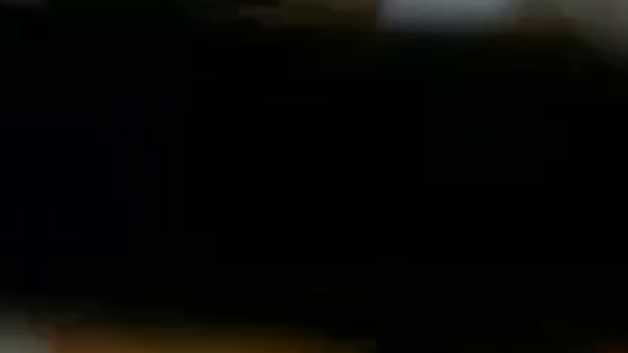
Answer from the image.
From where the picture was taken, the surface at (11, 321) is about 14.2 centimeters away.
The range from the camera to the surface at (17, 316) is 14.3 centimeters.
The surface at (329, 28) and the surface at (534, 57) are 5.3 centimeters apart.
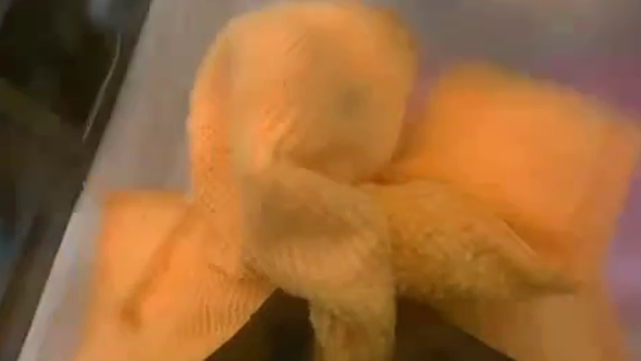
From where the picture was taken, the surface at (457, 30) is about 15.5 centimeters away.
The range from the camera to the surface at (448, 130) is 13.3 centimeters.
The surface at (250, 329) and the surface at (285, 143) are 5.3 centimeters apart.
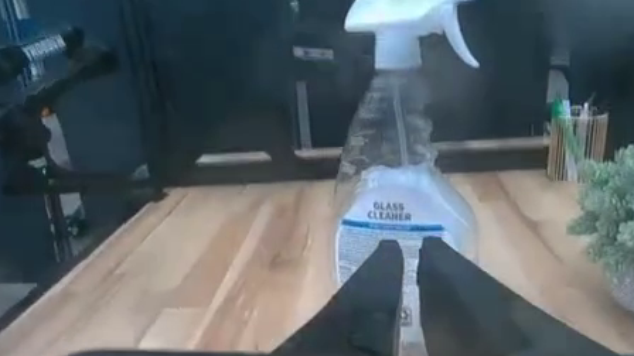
From where the picture was taken, the surface at (447, 156) is about 77.3 centimeters away.
The range from the camera to the surface at (273, 192) is 73.9 centimeters.
The surface at (273, 192) and the surface at (279, 233) are 15.4 centimeters apart.
